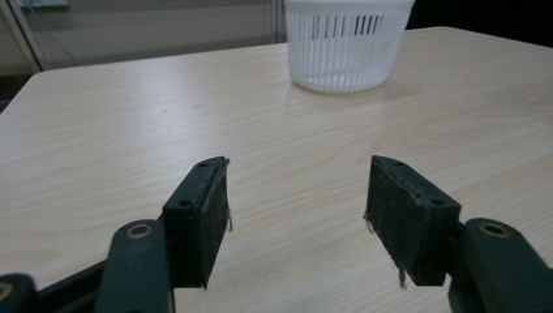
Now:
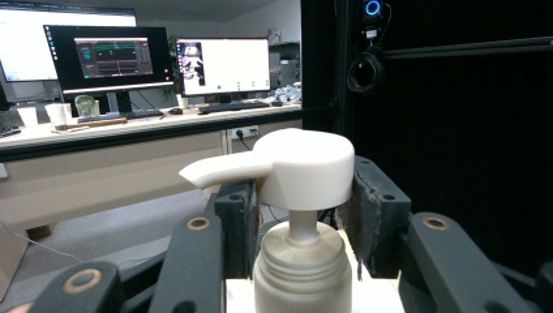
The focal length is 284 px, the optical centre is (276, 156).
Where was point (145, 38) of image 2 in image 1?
out of view
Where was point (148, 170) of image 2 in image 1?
[198, 19]
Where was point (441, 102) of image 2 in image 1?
out of view
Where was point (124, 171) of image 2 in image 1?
[175, 17]
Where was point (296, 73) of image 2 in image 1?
out of view
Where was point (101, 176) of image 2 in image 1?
[153, 20]
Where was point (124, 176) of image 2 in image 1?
[175, 23]
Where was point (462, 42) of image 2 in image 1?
out of view
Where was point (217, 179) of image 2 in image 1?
moved
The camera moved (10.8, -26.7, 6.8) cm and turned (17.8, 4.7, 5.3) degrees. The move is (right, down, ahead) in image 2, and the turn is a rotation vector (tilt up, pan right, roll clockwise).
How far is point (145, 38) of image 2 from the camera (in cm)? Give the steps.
Same point in image 1: out of view, so can't triangulate
Depth by eye ≈ 171.2 cm
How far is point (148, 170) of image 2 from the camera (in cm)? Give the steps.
Same point in image 1: (198, 19)
Lens distortion: small
Without the rotation = (198, 19) rotated by (-17.8, -4.7, -5.3) degrees = (173, 122)
Shift in y = 122 - 170 = -48 px
Pixels from centre = 122 - 156 = -34 px
Depth = (focal length * move down - pixels from centre * move ahead) / shift = (284 * (-26.7) - (-34) * 6.8) / (-48) = (-7582.8 - (-231.2)) / (-48) = -7351.6 / (-48) = 153.2 cm
